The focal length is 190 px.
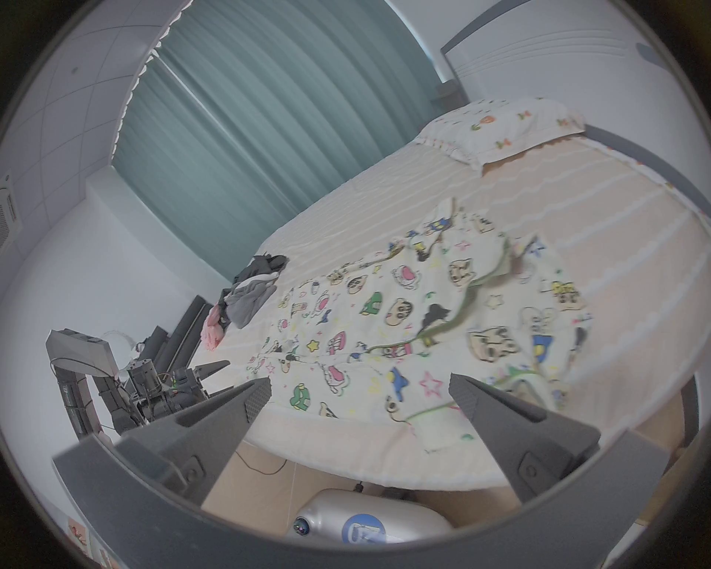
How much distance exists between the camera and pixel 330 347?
325 mm

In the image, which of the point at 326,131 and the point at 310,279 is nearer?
the point at 310,279

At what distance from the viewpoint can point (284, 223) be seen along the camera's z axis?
178.3 cm

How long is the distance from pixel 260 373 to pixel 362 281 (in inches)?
11.55

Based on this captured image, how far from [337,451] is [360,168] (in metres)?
1.68

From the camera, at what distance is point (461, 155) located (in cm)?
44.7

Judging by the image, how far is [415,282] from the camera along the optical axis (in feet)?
0.99

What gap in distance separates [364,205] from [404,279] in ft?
1.59

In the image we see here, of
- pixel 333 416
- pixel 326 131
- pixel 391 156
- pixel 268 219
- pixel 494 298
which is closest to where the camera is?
pixel 494 298

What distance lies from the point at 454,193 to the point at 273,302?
2.020 feet

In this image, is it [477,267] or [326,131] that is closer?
[477,267]

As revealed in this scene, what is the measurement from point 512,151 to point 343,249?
53.1 cm

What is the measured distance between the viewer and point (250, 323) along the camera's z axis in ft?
2.08

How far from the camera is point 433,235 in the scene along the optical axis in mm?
322

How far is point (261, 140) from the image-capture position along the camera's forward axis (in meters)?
1.26

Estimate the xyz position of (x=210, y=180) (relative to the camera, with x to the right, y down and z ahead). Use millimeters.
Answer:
(-1424, -1029, 1464)

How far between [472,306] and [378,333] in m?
0.14

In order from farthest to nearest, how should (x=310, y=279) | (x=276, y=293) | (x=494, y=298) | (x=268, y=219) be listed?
(x=268, y=219) → (x=276, y=293) → (x=310, y=279) → (x=494, y=298)

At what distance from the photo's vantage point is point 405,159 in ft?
2.69

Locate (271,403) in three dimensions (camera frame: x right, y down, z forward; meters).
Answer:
(-0.159, 0.227, 0.313)

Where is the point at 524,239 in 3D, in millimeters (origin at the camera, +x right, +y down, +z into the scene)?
(219, -59, 195)

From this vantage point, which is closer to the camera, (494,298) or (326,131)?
(494,298)

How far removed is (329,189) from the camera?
154.5cm
